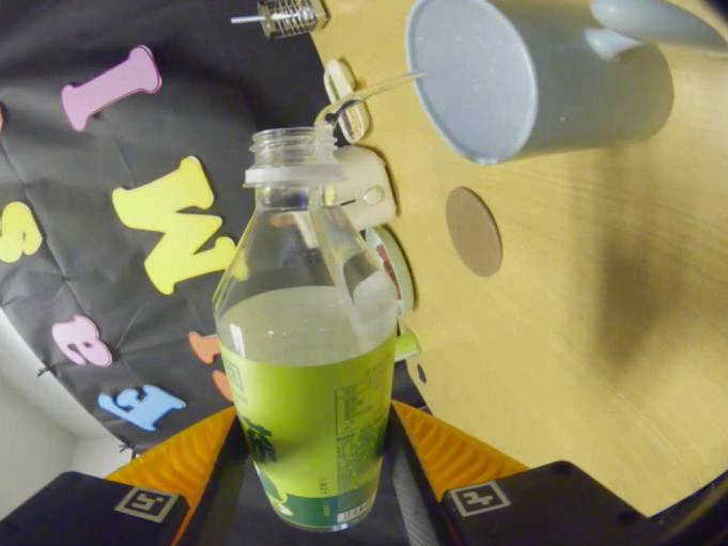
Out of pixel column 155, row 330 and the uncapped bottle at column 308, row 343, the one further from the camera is pixel column 155, row 330.
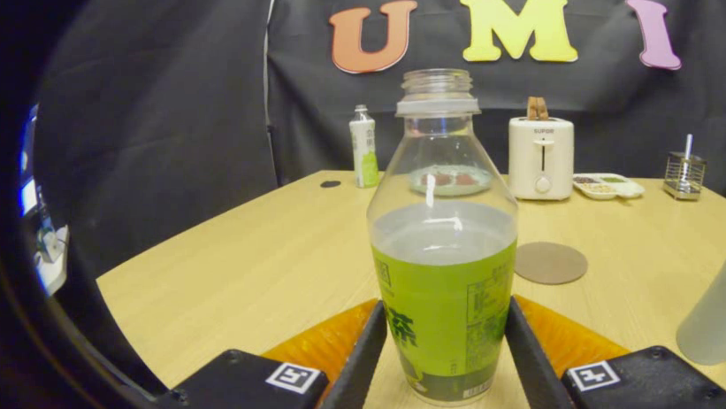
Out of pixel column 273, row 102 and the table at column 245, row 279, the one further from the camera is pixel column 273, row 102.
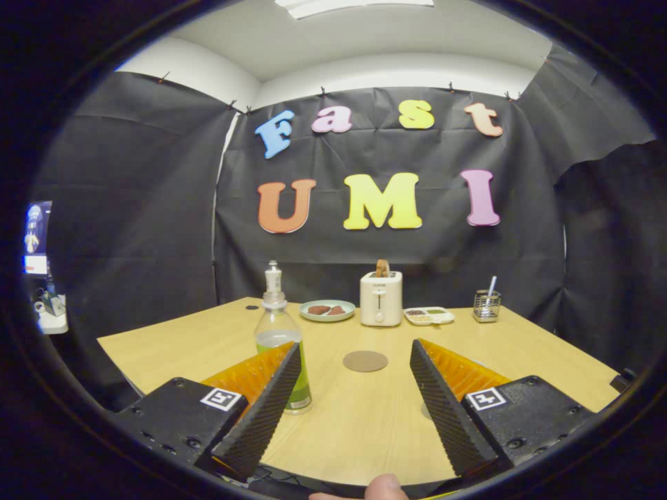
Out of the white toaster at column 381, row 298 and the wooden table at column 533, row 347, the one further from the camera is the white toaster.
